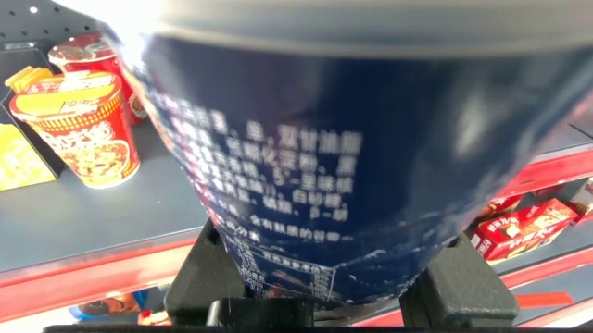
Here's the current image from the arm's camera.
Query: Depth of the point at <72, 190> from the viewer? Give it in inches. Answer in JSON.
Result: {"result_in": 13.2}
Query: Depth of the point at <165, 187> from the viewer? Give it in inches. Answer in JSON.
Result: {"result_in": 13.3}
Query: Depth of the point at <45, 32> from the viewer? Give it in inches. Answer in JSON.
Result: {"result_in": 16.3}
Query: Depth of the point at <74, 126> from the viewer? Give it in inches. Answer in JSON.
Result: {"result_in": 10.9}
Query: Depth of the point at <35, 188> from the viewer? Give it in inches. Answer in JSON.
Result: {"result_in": 13.2}
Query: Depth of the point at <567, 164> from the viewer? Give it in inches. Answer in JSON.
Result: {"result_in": 15.9}
